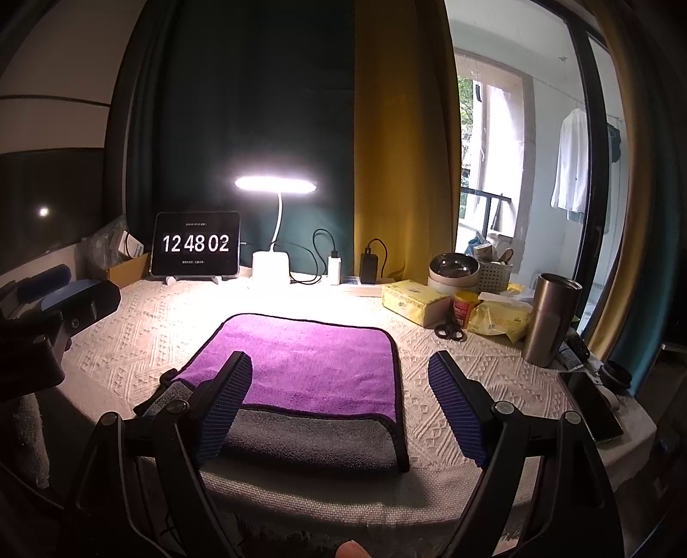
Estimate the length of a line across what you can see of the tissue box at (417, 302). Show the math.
Actual span ≈ 15.1 cm
Opposite edges: (382, 287), (446, 315)
Span in the image = √((446 - 382)² + (315 - 287)²) = 70 px
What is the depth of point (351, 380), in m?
0.337
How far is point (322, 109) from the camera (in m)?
0.551
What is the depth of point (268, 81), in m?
0.524
